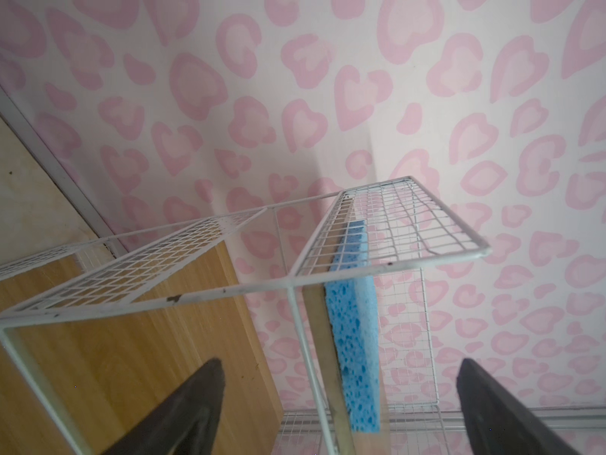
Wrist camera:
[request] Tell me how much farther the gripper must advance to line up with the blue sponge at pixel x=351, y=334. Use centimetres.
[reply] 1.9 cm.
